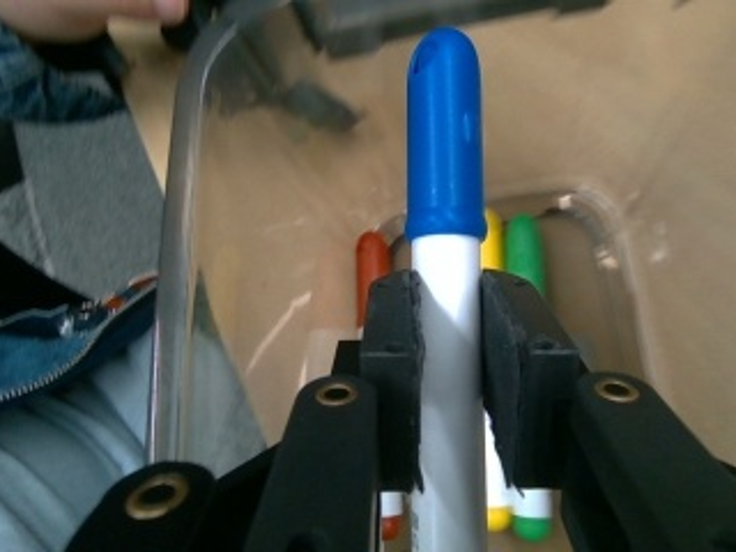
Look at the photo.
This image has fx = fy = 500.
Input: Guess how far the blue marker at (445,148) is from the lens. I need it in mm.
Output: The depth is 109 mm.
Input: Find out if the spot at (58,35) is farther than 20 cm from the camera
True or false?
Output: true
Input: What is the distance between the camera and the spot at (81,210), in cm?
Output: About 110.8 cm.
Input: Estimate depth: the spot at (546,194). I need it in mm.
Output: It's about 240 mm away.
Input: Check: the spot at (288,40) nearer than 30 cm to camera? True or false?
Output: true
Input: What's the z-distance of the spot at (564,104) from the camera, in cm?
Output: The camera is 25.1 cm from the spot at (564,104).
